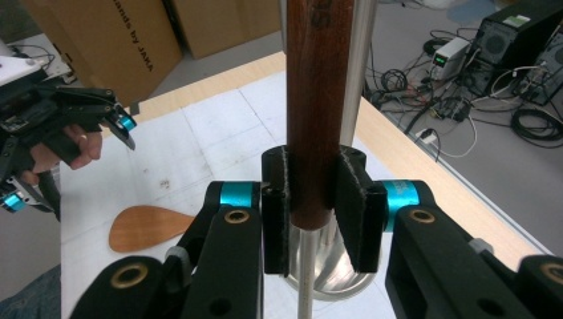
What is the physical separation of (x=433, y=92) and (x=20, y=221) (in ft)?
6.502

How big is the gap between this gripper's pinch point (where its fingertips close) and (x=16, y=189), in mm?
289

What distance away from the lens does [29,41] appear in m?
2.003

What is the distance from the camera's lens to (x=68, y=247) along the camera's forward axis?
42.9 centimetres

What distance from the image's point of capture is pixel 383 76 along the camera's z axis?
61.62 inches

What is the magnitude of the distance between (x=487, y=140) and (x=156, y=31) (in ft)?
5.798

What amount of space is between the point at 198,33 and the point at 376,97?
1.113 metres

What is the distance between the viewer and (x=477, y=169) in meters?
1.203

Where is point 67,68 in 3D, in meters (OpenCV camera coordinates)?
(-1.310, -0.553, 1.750)

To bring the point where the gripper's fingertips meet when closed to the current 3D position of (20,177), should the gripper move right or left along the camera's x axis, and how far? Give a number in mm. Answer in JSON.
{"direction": "left", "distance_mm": 257}

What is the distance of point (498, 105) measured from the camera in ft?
4.598

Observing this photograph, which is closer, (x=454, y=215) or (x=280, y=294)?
(x=280, y=294)

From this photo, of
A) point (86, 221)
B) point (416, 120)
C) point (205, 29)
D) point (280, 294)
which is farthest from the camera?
point (205, 29)

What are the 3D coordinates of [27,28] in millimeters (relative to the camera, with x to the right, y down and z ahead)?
(-1807, -927, 2043)

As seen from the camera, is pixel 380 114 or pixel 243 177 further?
pixel 380 114

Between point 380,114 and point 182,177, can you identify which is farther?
point 380,114

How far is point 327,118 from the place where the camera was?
84mm

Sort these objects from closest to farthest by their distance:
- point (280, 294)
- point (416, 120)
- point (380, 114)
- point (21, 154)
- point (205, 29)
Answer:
point (21, 154), point (280, 294), point (380, 114), point (416, 120), point (205, 29)

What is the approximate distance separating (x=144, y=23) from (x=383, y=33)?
56.56 inches

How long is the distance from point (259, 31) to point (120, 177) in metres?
1.710

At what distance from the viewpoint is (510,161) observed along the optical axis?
3.966 feet

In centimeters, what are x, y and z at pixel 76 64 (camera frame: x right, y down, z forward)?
(-95.6, -44.1, 133.6)

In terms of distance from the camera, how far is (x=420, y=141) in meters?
1.281

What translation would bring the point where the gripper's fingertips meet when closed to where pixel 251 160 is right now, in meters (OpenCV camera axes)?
(-0.061, -0.005, 0.391)

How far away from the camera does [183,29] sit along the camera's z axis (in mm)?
1682

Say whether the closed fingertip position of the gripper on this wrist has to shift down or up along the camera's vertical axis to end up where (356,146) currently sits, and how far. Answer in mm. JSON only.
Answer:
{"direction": "up", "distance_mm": 28}

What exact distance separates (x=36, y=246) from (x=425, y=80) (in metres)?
1.933
